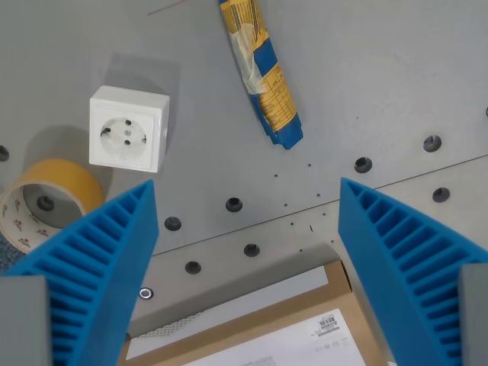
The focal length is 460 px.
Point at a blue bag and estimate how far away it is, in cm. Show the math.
Location: (263, 76)
Endpoints: (242, 79), (279, 65)
Span in the image = sqrt((279 - 242)^2 + (79 - 65)^2) = 40 px
Physical span: about 3.7 cm
Distance = focal length * physical span / span in the image = 460 * 3.7 / 40 = 42.5 cm
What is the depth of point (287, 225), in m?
0.51
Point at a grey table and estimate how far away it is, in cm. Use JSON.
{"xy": [366, 69], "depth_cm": 43.4}
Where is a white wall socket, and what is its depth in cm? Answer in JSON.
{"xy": [127, 128], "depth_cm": 41.9}
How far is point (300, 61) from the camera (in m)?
0.43
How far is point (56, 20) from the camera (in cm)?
41.0
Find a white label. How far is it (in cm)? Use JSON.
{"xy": [305, 332], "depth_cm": 48.4}
